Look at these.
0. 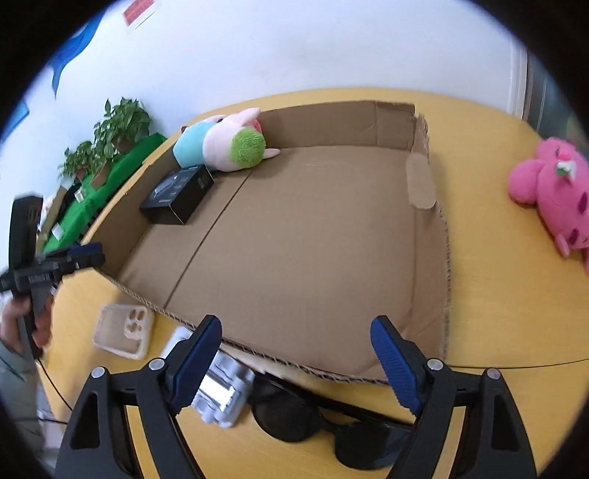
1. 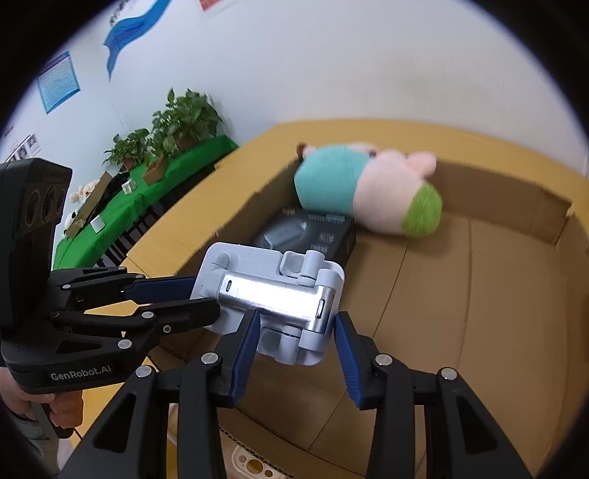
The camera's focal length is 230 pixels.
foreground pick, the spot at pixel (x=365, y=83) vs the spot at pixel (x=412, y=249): spot at pixel (x=412, y=249)
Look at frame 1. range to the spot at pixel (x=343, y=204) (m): 0.252
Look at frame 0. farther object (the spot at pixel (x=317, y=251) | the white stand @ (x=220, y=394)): spot at pixel (x=317, y=251)
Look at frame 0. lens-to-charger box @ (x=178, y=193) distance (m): 0.287
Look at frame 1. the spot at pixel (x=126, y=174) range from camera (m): 1.119
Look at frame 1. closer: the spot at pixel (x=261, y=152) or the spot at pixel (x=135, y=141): spot at pixel (x=261, y=152)
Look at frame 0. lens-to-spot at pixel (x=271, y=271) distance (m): 0.228
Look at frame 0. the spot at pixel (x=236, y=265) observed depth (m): 0.243
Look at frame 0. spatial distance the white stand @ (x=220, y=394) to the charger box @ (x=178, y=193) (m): 0.265
